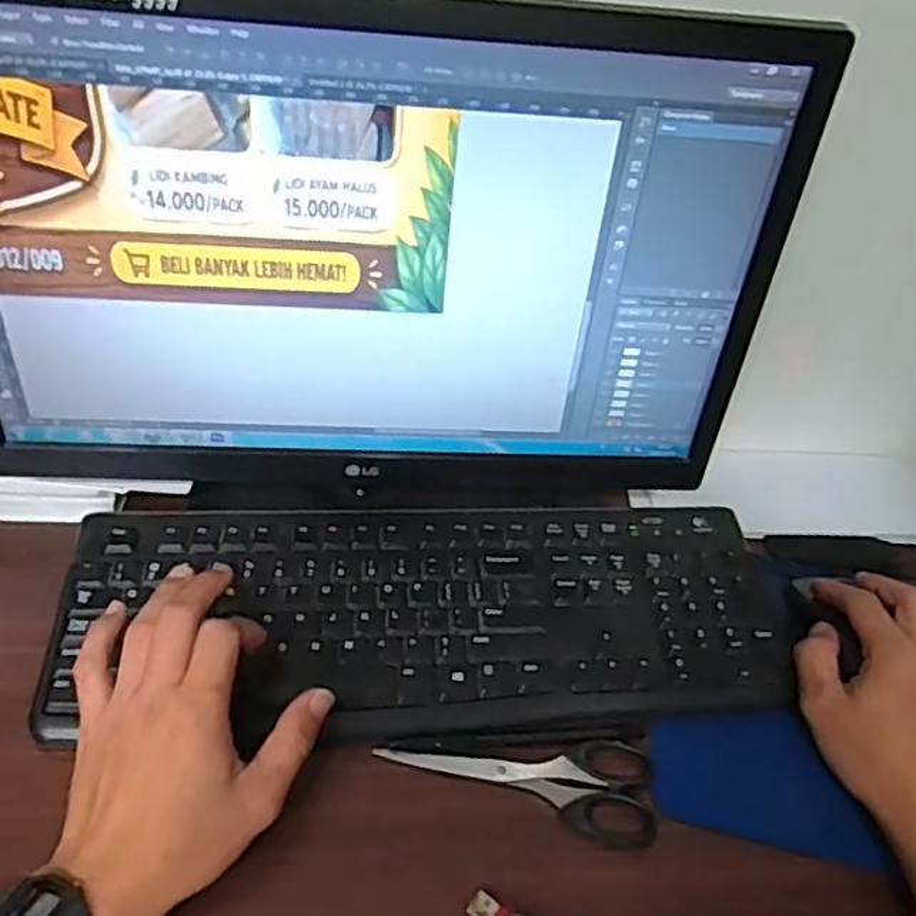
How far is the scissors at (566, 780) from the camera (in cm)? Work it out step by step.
Edges: (382, 746), (642, 849)
Physical size across the view ≈ 15.6 cm
Size in pixels = √((642 - 382)² + (849 - 746)²) = 280 px
Focal length ≈ 820 px
Distance from the camera = focal length × physical size / size in pixels = 820 × 15.6 / 280 = 45.7 cm
